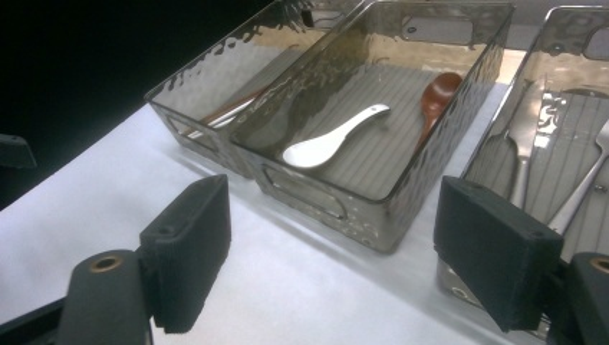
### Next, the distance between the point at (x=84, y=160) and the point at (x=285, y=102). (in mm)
338 millimeters.

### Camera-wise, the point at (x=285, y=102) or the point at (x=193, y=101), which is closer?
The point at (x=285, y=102).

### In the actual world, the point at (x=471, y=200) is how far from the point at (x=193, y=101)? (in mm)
404 millimeters.

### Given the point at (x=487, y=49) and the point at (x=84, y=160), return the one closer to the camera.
The point at (x=487, y=49).

